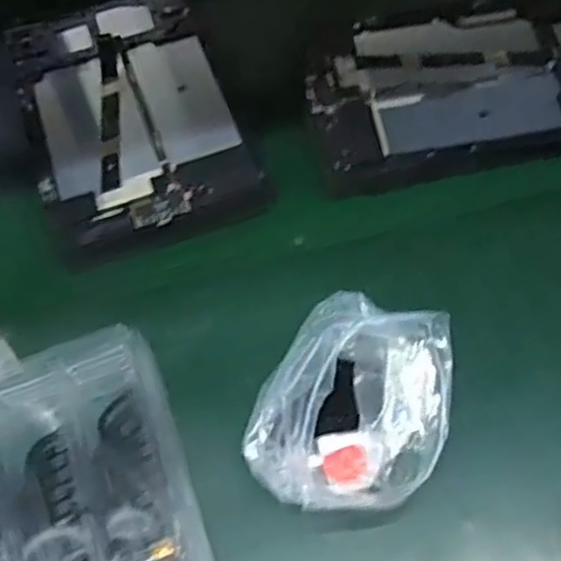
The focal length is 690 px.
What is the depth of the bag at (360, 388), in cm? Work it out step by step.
Endpoints: (347, 292), (347, 512)
Physical span ≈ 11.9 cm
Span in pixels = 512 - 292 = 220 px
Depth = focal length × physical span / span in pixels = 690 × 11.9 / 220 = 37.3 cm
